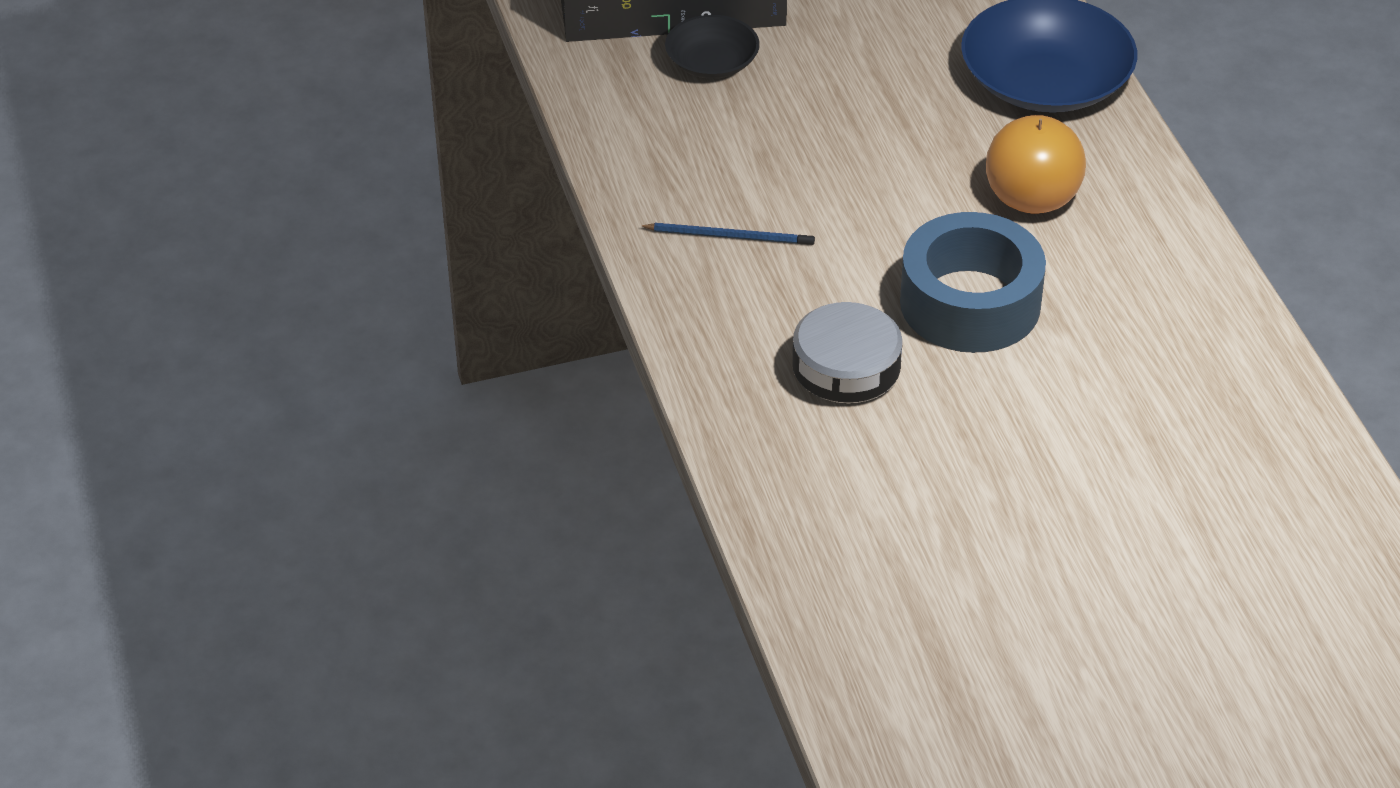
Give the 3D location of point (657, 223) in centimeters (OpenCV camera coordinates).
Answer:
(-3.5, -14.1, 226.6)

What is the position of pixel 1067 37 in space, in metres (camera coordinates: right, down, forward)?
(0.325, -0.315, 2.430)

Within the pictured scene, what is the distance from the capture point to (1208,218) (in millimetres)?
2278

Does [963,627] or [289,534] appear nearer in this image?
[963,627]

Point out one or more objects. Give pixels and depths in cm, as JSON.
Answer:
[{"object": "pencil", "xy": [731, 233], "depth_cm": 225.8}]

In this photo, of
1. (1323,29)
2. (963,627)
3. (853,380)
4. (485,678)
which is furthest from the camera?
(1323,29)

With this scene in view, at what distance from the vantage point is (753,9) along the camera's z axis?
8.012ft

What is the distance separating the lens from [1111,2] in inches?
148.30

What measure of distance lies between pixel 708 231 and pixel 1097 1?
5.419 ft

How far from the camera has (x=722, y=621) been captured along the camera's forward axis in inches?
118.15

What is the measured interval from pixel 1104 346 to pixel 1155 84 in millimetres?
1543

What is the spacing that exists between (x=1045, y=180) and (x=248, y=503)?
1231 millimetres

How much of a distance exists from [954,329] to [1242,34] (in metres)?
1.708

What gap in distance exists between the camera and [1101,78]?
94.27 inches

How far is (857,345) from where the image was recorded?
212.5 cm

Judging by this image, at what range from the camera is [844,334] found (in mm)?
2134

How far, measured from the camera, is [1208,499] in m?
2.059

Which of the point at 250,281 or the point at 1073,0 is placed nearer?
the point at 1073,0
